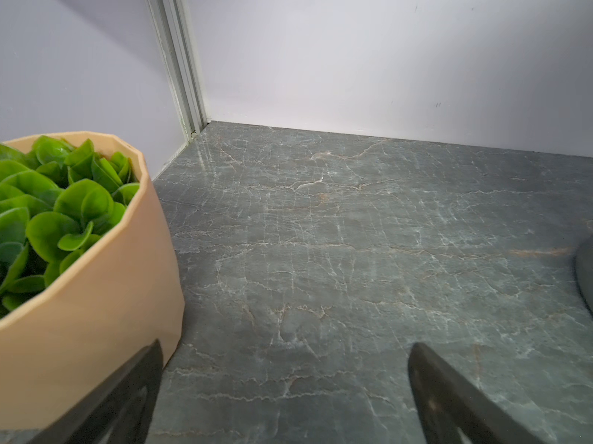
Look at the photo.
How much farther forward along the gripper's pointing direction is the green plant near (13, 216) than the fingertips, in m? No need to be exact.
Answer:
0.03m more.
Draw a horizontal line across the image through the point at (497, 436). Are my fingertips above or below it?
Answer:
The fingertips appear above the point at (497, 436) in the image.
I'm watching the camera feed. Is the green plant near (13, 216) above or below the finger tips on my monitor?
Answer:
In the frame, the green plant near (13, 216) is above the finger tips.
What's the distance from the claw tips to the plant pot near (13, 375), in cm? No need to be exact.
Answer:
About 9cm from the plant pot near (13, 375).
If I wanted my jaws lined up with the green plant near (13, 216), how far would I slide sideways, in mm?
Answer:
Just about 111mm left.
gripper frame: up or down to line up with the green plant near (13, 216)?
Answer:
Shift up.
